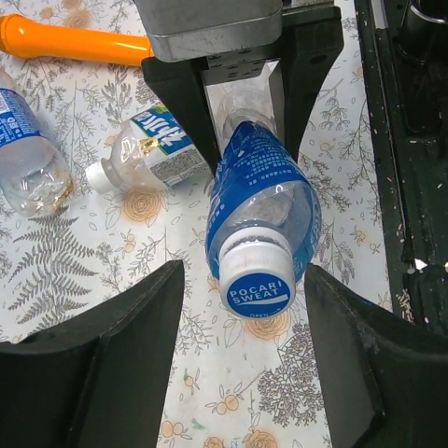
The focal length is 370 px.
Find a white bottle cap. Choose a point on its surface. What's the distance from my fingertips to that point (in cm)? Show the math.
Where the fingertips would meet: at (244, 271), depth ≈ 14.9 cm
White bottle cap: at (258, 284), depth ≈ 13.5 cm
Forward = object depth - fingertip depth = 13.5 - 14.9 = -1.4 cm
Right of the fingertips ≈ 0.5 cm
Down from the fingertips ≈ 0.3 cm
Distance = sqrt(forward^2 + right^2 + down^2) = sqrt((-1.4)^2 + 0.5^2 + 0.3^2) = 1.5 cm
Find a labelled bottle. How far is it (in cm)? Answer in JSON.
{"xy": [34, 177], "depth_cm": 34.7}
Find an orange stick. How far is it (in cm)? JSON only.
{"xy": [15, 35], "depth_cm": 42.4}
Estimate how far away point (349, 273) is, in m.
0.323
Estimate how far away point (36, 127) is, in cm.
38.2
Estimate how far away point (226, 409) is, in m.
0.309
